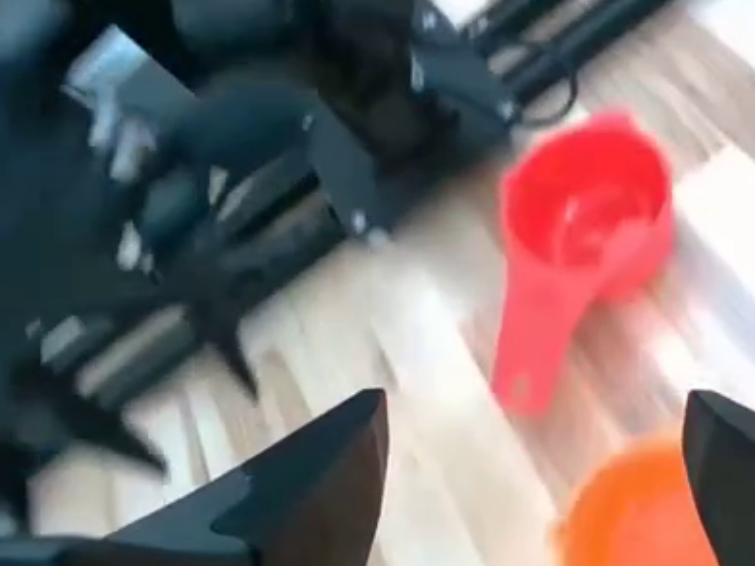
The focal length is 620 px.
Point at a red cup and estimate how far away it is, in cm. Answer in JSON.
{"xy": [584, 205], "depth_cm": 33.4}
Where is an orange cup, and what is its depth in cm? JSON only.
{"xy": [646, 538], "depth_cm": 26.4}
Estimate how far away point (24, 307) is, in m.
0.18
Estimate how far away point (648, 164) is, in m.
0.31
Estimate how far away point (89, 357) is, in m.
0.43
